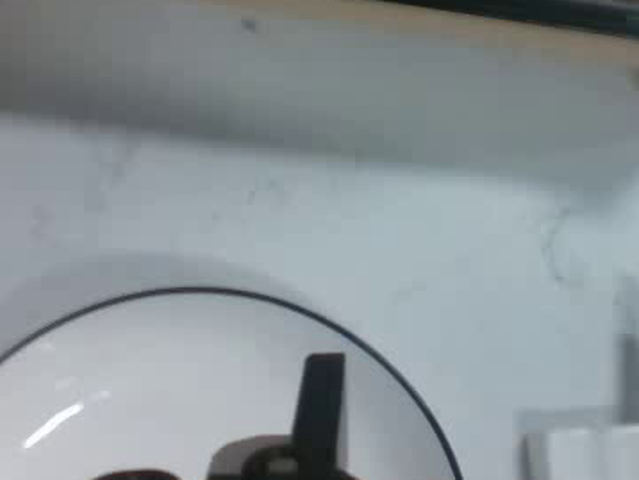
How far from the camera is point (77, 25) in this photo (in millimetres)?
404

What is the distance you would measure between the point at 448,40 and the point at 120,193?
0.138 metres

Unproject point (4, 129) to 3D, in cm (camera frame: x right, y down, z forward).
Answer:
(-11.1, -4.0, 39.2)

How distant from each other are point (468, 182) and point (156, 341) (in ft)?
0.417

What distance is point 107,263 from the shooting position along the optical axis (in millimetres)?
383

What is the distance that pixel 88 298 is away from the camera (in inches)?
14.94

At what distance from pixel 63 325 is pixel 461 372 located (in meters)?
0.136

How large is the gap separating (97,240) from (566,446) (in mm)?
177

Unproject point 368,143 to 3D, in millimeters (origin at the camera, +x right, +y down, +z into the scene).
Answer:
(18, -36, 401)

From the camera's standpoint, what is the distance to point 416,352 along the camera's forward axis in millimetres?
382

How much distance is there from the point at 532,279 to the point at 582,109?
0.072m

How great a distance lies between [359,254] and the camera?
390 mm

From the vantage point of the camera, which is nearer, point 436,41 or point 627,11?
point 627,11

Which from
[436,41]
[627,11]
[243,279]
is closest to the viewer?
[627,11]

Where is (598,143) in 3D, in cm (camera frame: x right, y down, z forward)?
(10.8, -3.7, 40.9)

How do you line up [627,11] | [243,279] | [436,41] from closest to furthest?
[627,11], [243,279], [436,41]

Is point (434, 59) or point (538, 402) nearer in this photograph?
point (538, 402)

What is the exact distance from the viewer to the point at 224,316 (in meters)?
0.377

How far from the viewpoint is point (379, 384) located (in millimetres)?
374

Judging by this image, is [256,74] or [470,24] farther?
[256,74]

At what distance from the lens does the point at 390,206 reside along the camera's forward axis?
396 mm

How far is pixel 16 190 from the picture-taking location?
387mm

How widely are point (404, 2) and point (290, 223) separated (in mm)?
89
